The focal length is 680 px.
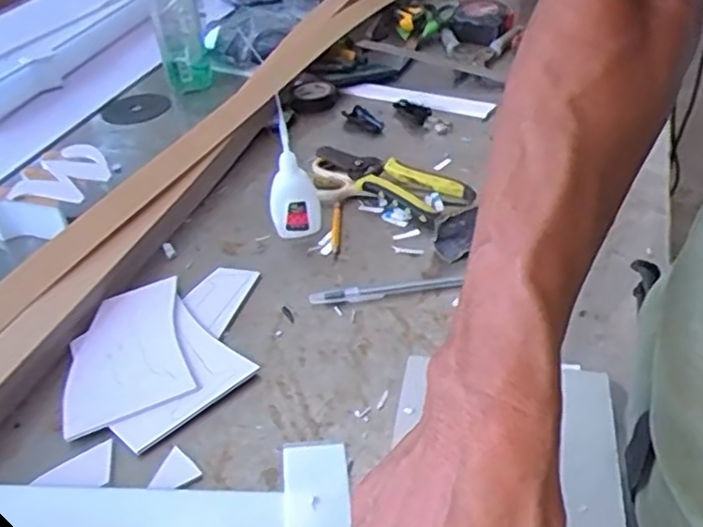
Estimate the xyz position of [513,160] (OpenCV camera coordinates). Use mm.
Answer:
(71, -45, 297)

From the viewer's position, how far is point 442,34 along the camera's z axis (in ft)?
3.30

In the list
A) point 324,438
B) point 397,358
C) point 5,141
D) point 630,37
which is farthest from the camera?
point 5,141

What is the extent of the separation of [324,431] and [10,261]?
15.12 inches

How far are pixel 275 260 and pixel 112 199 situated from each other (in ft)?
0.55

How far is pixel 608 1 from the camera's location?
29.8cm

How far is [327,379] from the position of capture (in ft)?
1.59

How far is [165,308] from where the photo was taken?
55.5cm

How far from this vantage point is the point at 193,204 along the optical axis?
682mm

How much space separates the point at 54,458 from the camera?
0.45 m

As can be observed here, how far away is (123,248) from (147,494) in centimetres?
25.5

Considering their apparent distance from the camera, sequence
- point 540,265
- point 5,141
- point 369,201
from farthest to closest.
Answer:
1. point 5,141
2. point 369,201
3. point 540,265

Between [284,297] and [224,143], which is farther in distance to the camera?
[224,143]

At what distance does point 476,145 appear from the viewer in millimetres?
741

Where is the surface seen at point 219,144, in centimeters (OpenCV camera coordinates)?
(-14.0, -12.6, 72.0)

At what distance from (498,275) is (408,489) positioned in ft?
0.30

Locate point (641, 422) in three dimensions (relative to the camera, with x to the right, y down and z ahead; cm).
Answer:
(15.3, 8.4, 35.7)

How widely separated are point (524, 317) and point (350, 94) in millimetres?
664

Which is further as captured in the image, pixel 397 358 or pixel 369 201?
pixel 369 201

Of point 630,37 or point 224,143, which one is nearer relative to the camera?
point 630,37

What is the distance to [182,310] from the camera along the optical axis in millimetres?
551

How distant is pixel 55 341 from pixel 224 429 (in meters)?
0.16

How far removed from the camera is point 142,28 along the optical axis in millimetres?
1110
